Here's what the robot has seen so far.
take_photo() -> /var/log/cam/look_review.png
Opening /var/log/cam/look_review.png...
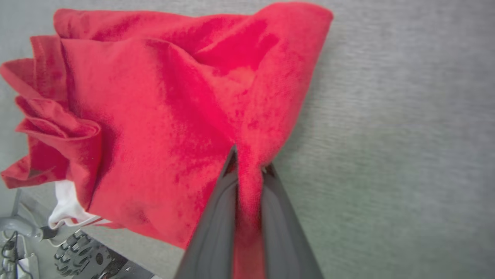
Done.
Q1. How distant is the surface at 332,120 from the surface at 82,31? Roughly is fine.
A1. 23 cm

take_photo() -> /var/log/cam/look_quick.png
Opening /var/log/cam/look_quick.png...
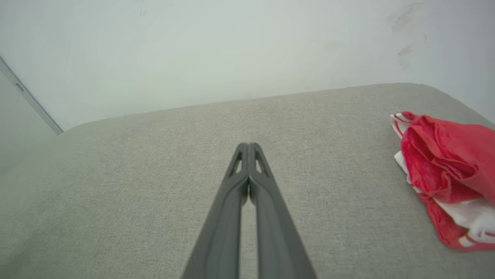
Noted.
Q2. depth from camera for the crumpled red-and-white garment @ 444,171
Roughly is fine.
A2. 18 cm

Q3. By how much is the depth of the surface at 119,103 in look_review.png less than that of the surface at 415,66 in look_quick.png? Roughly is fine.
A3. 39 cm

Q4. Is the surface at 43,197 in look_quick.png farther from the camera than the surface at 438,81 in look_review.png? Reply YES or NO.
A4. YES

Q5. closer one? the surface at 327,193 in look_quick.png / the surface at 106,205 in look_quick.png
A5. the surface at 327,193 in look_quick.png

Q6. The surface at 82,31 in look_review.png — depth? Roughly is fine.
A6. 17 cm

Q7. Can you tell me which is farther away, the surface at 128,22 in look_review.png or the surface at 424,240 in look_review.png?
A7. the surface at 128,22 in look_review.png

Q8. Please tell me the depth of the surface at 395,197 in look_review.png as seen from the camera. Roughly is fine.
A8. 10 cm

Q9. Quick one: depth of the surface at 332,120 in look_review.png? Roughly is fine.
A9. 11 cm

